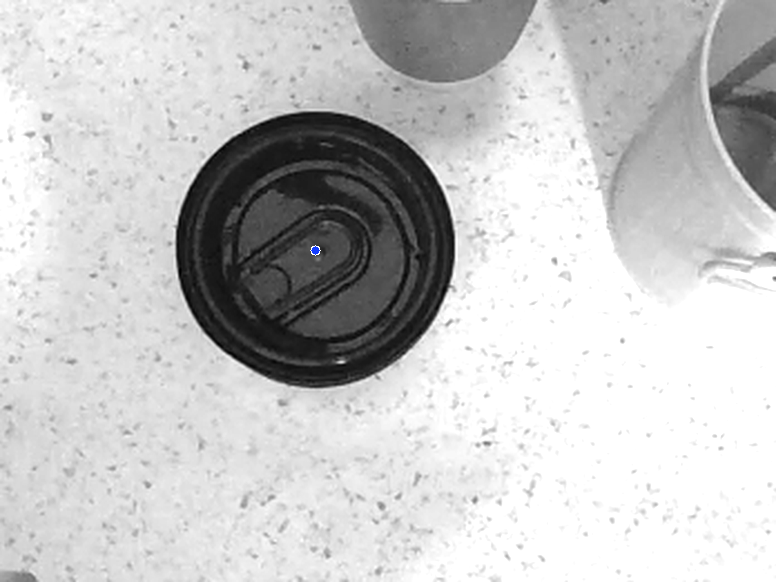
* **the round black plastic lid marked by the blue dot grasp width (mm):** 89
